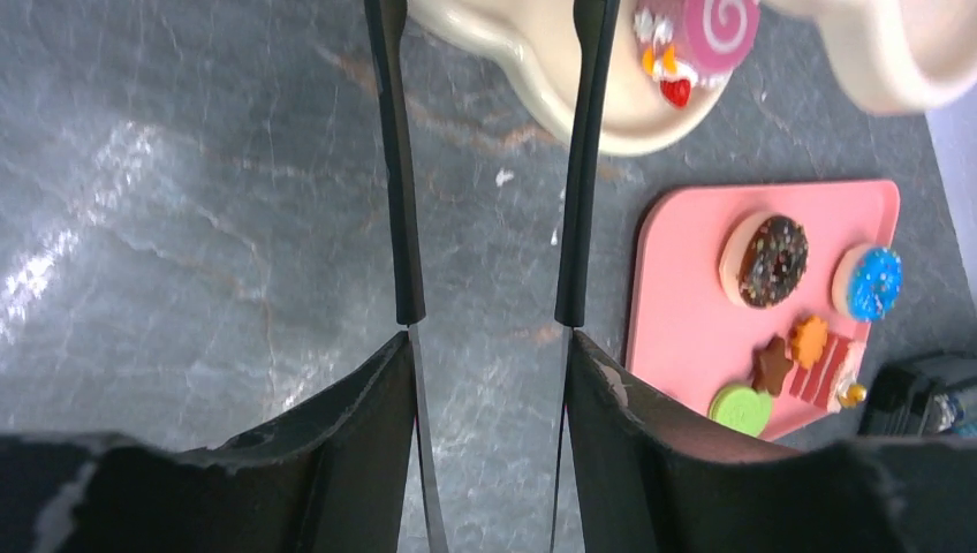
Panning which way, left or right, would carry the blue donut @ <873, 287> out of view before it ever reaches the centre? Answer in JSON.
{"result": "left"}
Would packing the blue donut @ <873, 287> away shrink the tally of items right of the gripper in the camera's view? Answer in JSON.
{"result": "yes"}
